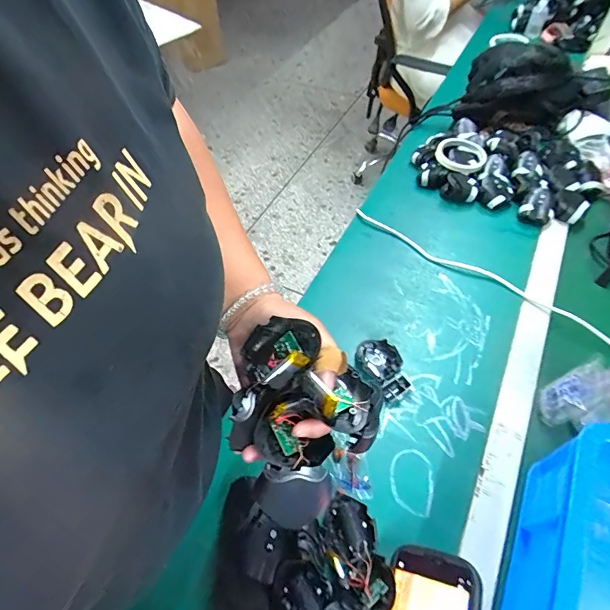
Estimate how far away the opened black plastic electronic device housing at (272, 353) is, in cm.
28.7
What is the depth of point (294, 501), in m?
0.263
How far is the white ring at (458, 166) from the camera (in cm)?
73.4
